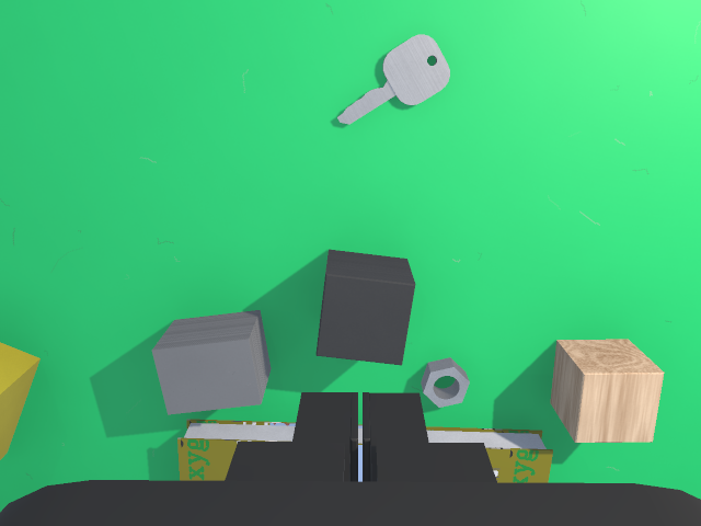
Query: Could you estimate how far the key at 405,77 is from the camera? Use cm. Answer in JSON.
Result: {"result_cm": 23.6}
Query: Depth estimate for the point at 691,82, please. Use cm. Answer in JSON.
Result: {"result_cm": 24.0}
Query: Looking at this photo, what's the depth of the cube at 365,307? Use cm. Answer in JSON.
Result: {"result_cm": 23.1}
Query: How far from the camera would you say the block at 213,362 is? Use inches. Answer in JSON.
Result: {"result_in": 9.5}
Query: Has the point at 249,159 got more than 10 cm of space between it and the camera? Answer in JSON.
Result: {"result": true}
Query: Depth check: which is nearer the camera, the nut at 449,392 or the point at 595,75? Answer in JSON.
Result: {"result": "point at 595,75"}
